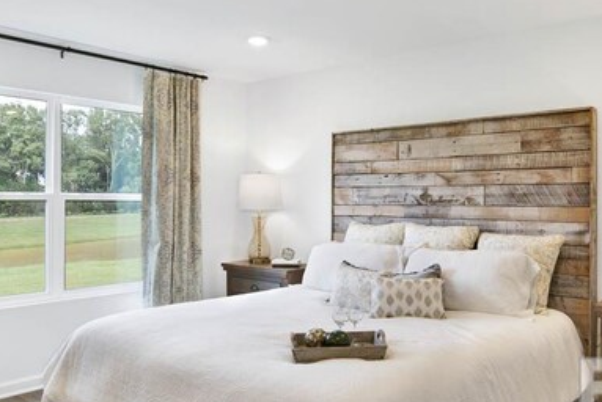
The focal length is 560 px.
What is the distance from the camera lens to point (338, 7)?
318cm

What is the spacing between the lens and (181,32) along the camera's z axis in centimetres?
374

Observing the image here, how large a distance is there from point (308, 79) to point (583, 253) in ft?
8.70

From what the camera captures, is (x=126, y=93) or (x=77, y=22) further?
(x=126, y=93)

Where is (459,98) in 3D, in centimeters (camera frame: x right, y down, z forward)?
(111, -72, 379)

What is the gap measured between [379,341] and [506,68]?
2.24 meters

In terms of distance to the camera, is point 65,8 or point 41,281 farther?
point 41,281

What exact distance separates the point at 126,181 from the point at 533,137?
3.12 m

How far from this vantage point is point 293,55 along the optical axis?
168 inches

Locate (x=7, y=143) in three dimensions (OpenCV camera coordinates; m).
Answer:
(-1.99, -0.39, 4.00)

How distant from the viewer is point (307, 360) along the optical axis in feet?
6.83

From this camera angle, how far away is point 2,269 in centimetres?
400

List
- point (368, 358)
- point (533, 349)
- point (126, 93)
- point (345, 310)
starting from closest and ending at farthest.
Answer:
point (368, 358), point (533, 349), point (345, 310), point (126, 93)

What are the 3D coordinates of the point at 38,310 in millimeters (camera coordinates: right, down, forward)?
(-1821, 764, 4073)

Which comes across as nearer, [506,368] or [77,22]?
[506,368]

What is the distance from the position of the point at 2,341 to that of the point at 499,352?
326 cm

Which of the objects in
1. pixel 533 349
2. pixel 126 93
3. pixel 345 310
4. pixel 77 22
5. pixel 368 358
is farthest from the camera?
pixel 126 93

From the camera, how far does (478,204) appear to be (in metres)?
3.60

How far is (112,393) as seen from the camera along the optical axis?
242 centimetres

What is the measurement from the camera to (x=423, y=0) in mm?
3026

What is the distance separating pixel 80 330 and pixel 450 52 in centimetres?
288

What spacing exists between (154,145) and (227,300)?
1750mm

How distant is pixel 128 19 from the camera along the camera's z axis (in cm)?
352
